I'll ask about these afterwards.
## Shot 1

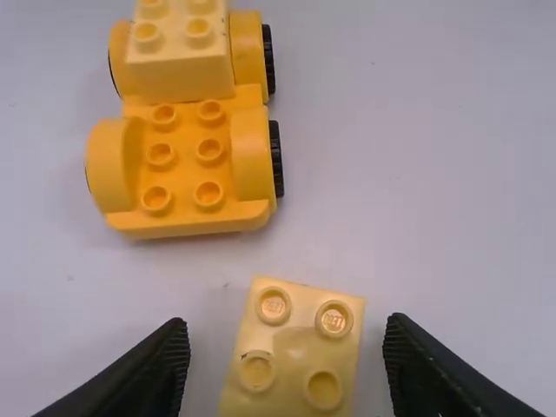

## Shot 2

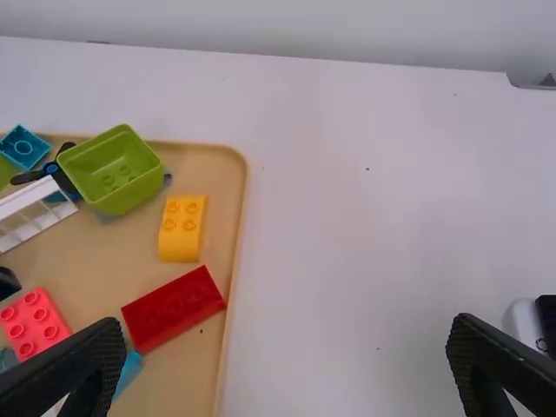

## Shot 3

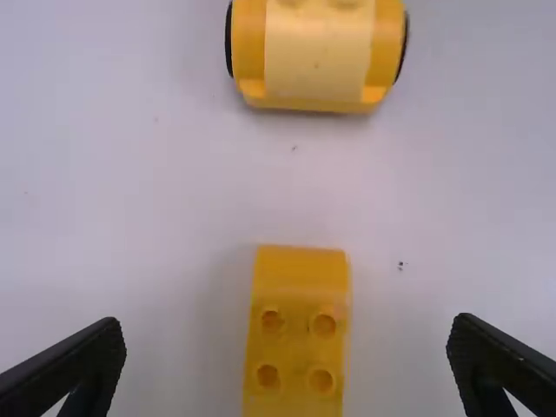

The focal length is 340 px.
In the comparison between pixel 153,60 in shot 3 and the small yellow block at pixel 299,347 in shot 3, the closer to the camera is the small yellow block at pixel 299,347 in shot 3.
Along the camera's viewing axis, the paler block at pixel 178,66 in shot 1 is 10.8 centimetres out.
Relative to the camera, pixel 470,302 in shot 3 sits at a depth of 12.9 centimetres.
